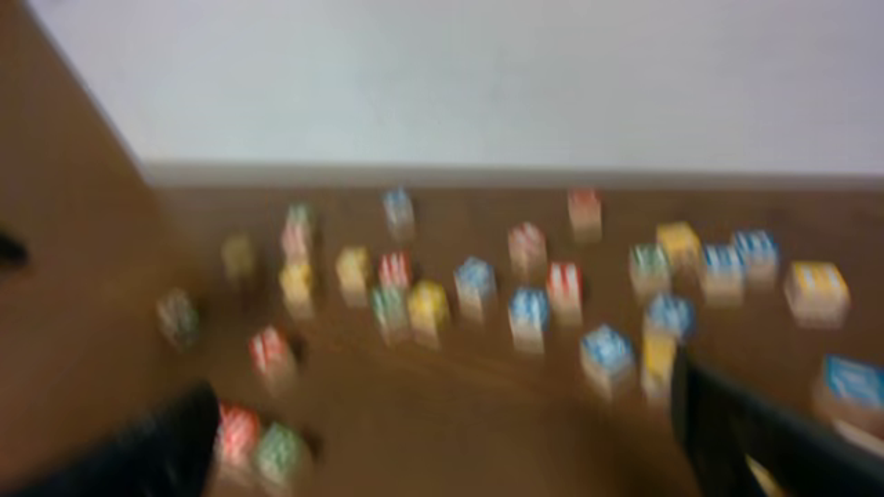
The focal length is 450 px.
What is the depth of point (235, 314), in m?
0.533
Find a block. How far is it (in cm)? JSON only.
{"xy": [529, 305], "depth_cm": 40.8}
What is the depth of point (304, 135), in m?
0.754
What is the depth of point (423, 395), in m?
0.394
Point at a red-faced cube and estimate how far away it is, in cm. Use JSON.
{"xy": [394, 269], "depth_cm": 48.5}
